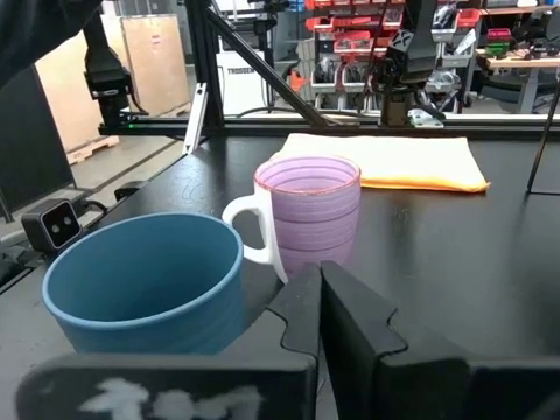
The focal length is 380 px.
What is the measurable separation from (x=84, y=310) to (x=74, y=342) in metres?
0.035

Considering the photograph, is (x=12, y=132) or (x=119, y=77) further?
(x=12, y=132)

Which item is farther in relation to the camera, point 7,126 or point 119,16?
point 119,16

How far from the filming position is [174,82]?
371.9cm

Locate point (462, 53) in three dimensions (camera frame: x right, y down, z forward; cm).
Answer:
(95.6, -82.1, 196.7)

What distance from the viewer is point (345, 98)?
2308mm

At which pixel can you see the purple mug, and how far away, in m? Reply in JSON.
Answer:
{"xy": [307, 216], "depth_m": 0.278}

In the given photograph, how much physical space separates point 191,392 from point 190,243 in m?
0.176

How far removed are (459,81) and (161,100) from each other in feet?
8.842

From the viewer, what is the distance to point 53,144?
2442 millimetres

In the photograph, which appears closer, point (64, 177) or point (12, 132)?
point (12, 132)

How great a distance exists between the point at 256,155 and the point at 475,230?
0.366 m

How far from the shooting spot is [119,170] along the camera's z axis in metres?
2.897

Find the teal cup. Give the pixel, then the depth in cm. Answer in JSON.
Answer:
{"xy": [144, 280], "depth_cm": 20.8}

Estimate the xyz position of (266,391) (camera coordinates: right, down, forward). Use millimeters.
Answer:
(-1, 17, 36)

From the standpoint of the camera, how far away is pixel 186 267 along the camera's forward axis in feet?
0.695

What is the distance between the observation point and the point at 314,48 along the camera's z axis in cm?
233.8

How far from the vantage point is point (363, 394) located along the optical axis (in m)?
0.066

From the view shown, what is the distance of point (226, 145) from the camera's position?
70.6 centimetres
